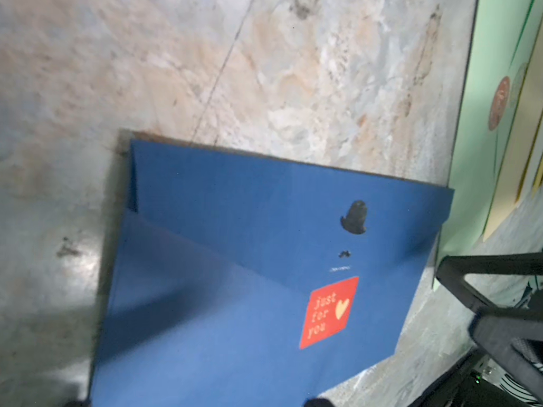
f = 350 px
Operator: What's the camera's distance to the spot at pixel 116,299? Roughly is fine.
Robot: about 9 cm
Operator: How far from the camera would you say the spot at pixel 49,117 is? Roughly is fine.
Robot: about 6 cm
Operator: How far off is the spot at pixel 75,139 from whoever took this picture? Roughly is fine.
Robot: about 7 cm
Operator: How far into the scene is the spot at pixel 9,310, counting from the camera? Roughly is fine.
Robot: about 7 cm
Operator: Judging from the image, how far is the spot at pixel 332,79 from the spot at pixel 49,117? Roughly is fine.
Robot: about 9 cm
